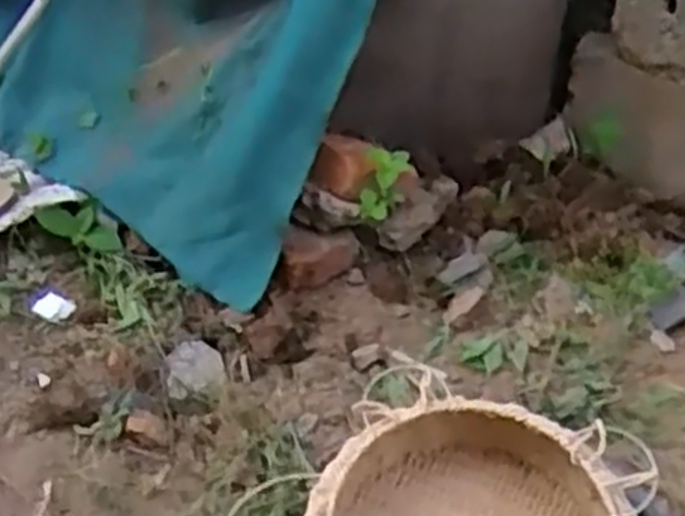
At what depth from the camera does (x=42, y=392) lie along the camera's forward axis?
1.152 meters

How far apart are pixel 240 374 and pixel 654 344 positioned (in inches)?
20.59

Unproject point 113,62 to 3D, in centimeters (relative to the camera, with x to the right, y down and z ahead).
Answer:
(-32.1, -27.4, 132.4)

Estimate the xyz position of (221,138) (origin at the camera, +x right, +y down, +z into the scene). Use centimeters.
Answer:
(-16.4, -16.1, 128.6)

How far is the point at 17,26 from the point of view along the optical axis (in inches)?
54.30

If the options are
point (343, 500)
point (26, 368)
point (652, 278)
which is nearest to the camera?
point (343, 500)

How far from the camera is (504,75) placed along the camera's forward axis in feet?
4.724

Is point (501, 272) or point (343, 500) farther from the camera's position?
point (501, 272)

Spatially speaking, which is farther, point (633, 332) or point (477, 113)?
point (477, 113)

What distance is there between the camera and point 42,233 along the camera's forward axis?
4.318 ft

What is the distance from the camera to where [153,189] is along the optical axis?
130.5 centimetres

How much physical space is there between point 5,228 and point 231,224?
31.0 cm

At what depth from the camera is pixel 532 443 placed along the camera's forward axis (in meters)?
1.004

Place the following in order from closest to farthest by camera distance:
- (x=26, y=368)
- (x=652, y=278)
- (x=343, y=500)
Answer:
(x=343, y=500), (x=26, y=368), (x=652, y=278)

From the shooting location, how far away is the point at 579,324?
128.2 centimetres

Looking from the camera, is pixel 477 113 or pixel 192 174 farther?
pixel 477 113

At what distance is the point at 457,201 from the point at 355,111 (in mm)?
226

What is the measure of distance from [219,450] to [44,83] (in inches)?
24.71

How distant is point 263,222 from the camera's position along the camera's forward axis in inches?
50.34

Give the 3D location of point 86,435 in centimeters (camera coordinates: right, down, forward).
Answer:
(-29.7, 20.6, 109.7)

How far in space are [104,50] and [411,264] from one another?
0.528 m

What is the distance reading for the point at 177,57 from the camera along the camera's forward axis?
51.38 inches

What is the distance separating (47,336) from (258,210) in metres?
0.326
